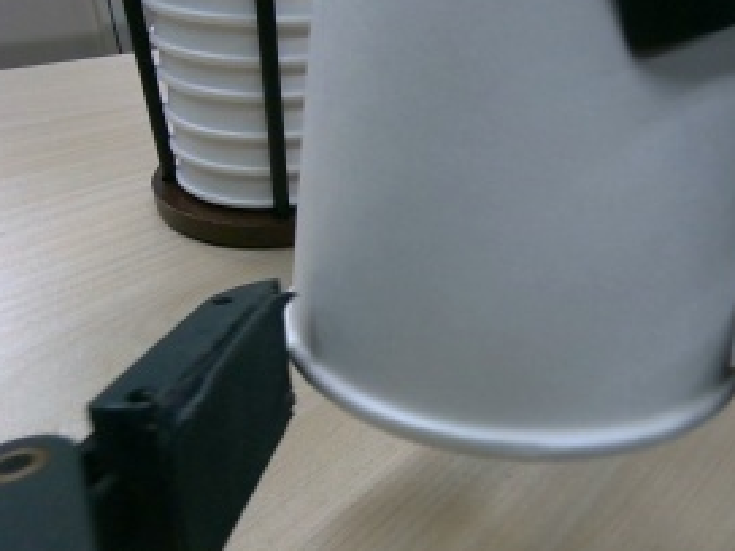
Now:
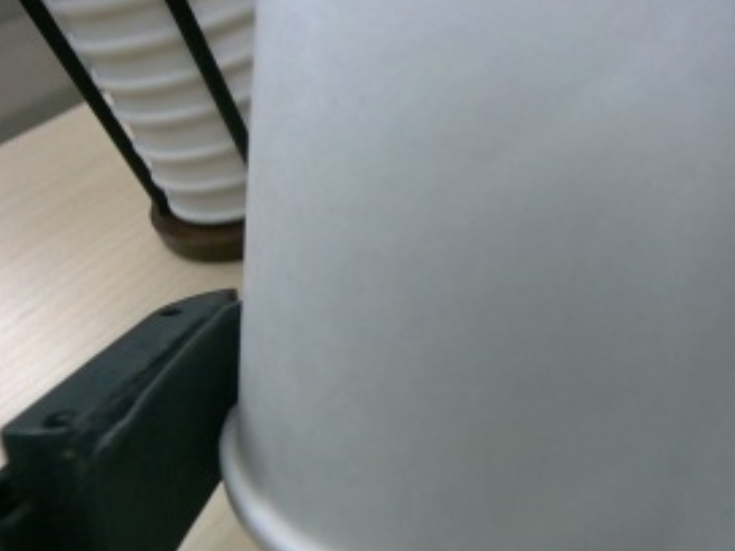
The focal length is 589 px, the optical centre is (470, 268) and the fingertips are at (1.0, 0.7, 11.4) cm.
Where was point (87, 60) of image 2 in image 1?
[151, 17]
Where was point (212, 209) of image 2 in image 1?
[220, 190]
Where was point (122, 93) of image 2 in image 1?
[174, 56]
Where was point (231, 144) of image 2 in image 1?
[264, 135]
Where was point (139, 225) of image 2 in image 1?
[136, 184]
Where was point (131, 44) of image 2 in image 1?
[203, 16]
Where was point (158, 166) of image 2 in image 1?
[179, 133]
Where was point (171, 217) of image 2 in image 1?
[174, 185]
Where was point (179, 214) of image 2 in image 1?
[183, 185]
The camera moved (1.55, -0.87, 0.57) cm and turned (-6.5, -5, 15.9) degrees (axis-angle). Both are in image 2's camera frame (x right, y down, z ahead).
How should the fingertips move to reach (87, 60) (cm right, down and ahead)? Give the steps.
Match in image 1: (151, 17)
Lens distortion: small
Corrected for the turn = (151, 17) rotated by (6.5, 5, -15.9) degrees = (137, 41)
Disparity in x = 137 − 87 = 50 px
Pixels from centre = 137 − 470 = -333 px
Depth = (focal length × move right − pixels from centre × move ahead) ÷ disparity = (589 × 1.55 − (-333) × 0.57) ÷ 50 = (912.95 − (-189.81)) ÷ 50 = 1102.76 ÷ 50 = 22.1 cm
Right of the camera ≈ -14.6 cm
Down from the camera ≈ -7.9 cm
Offset = (right, down, depth) − fingertips = (-14.6, -7.9, 22.1) − (1.0, 0.7, 11.4) = (-15.6, -8.6, 10.7) cm
Between the fingers? no
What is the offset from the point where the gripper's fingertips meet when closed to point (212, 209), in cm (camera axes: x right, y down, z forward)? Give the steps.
Match in image 1: (220, 190)
Lens distortion: small
Corrected for the turn = (220, 190) rotated by (6.5, 5, -15.9) degrees = (254, 189)
Disparity in x = 254 − 212 = 42 px
Pixels from centre = 254 − 470 = -216 px
Depth = (focal length × move right − pixels from centre × move ahead) ÷ disparity = (589 × 1.55 − (-216) × 0.57) ÷ 42 = (912.95 − (-123.12)) ÷ 42 = 1036.07 ÷ 42 = 24.7 cm
Right of the camera = (x − centre x) × depth ÷ focal length = (212 − 470) × 24.7 ÷ 589 = -10.8 cm
Down from the camera = (y − centre y) × depth ÷ focal length = (209 − 268) × 24.7 ÷ 589 = -2.5 cm
Offset = (right, down, depth) − fingertips = (-10.8, -2.5, 24.7) − (1.0, 0.7, 11.4) = (-11.8, -3.2, 13.3) cm
Between the fingers? no
